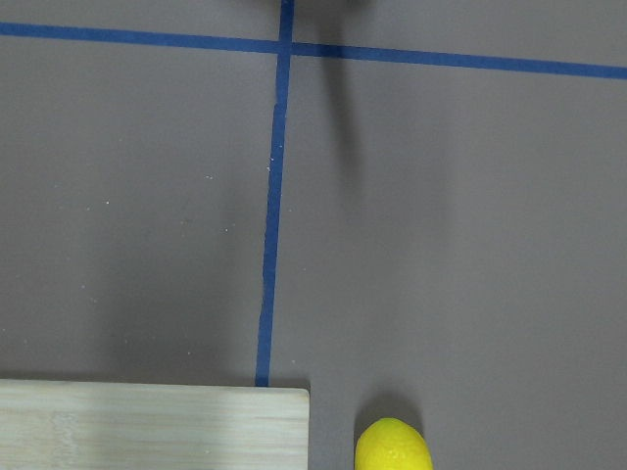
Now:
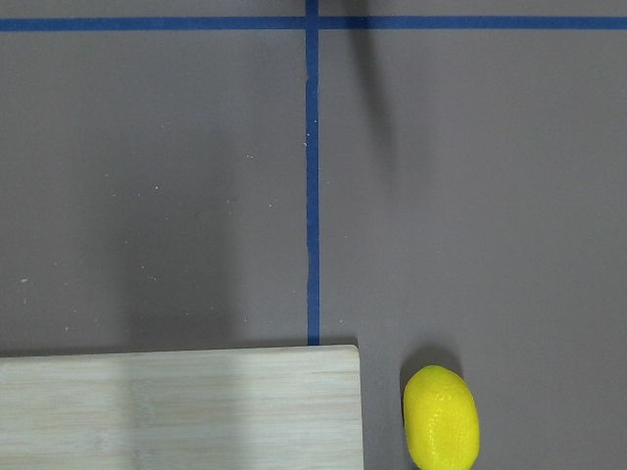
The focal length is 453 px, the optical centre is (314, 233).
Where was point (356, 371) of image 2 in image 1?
[304, 419]
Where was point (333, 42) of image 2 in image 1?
[305, 69]
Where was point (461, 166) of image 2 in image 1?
[431, 204]
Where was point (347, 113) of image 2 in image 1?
[314, 140]
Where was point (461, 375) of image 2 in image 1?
[422, 430]
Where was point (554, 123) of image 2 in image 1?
[528, 166]
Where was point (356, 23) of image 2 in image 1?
[329, 52]
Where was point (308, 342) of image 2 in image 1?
[255, 382]
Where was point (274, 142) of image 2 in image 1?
[236, 164]
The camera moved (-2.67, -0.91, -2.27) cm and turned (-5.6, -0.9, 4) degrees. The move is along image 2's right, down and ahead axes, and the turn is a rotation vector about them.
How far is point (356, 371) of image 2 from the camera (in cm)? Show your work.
In image 1: (304, 419)
Lens distortion: small
Without the rotation = (304, 419) rotated by (5.6, 0.9, -4) degrees = (322, 369)
Shift in x = 322 − 356 = -34 px
Pixels from centre = 322 − 314 = 8 px
Depth = (focal length × move right − pixels from centre × move ahead) / shift = (453 × (-2.67) − 8 × (-2.27)) / (-34) = (-1209.51 − (-18.16)) / (-34) = -1191.35 / (-34) = 35.0 cm
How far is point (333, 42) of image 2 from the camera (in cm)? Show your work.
In image 1: (305, 69)
Lens distortion: small
Without the rotation = (305, 69) rotated by (5.6, 0.9, -4) degrees = (298, 18)
Shift in x = 298 − 333 = -35 px
Pixels from centre = 298 − 314 = -16 px
Depth = (focal length × move right − pixels from centre × move ahead) / shift = (453 × (-2.67) − (-16) × (-2.27)) / (-35) = (-1209.51 − 36.32) / (-35) = -1245.83 / (-35) = 35.6 cm
